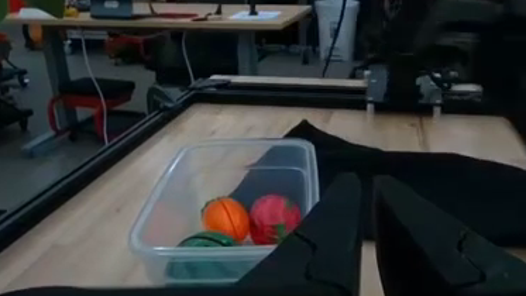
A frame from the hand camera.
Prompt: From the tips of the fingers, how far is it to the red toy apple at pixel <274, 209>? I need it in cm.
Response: 30.7

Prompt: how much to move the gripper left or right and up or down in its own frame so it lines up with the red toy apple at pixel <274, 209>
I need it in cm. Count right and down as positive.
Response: [-5.7, 15.6]

